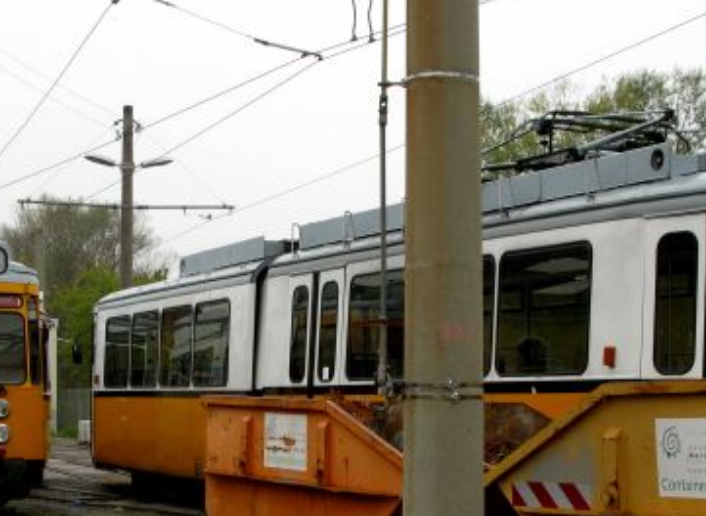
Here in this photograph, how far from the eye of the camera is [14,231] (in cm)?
6251

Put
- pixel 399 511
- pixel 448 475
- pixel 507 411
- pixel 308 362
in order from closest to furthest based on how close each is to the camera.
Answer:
pixel 448 475
pixel 399 511
pixel 507 411
pixel 308 362

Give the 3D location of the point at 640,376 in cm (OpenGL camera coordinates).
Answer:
(220, -91, -1065)

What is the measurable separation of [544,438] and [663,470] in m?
0.81

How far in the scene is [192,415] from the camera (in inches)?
765

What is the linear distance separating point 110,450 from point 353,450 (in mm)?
13727

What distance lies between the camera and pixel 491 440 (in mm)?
10299

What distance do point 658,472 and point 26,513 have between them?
12404 millimetres

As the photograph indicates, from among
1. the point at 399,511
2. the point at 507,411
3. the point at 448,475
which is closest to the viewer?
the point at 448,475

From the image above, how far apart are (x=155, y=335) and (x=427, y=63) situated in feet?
46.0

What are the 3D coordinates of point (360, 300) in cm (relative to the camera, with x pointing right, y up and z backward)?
(8, -46, -1494)

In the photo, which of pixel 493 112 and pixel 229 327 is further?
pixel 493 112

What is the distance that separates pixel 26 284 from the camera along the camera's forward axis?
17479mm

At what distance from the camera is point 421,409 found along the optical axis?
7208 mm

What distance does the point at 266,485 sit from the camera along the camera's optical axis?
10270 millimetres

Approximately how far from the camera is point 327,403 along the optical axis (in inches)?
374

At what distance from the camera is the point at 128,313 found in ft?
72.6

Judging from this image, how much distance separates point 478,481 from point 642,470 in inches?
33.3

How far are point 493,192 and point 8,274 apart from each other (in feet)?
23.9

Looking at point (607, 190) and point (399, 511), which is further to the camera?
point (607, 190)

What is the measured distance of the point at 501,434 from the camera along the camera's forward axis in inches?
408

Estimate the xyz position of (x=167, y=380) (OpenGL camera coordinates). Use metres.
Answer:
(-2.76, -1.82, -20.30)
